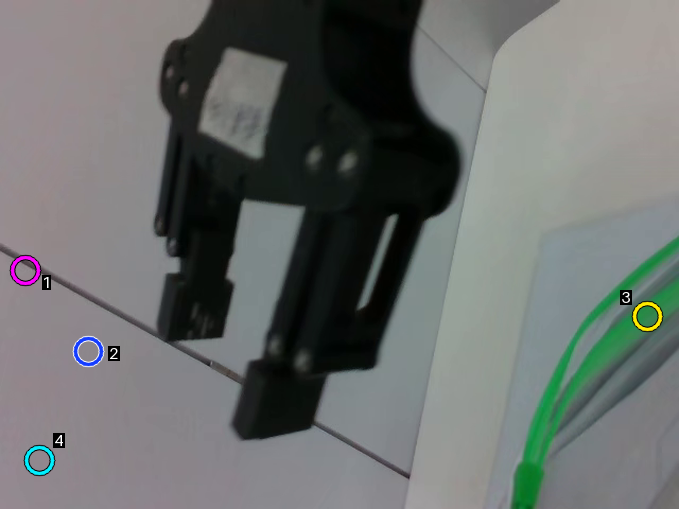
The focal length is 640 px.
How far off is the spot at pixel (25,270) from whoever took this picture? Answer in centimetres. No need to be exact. Approx. 32 cm.
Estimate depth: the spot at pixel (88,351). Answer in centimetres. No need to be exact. Approx. 33 cm.
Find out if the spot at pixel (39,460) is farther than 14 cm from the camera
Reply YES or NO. YES.
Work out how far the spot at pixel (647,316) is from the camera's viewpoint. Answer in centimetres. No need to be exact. Approx. 35 cm.
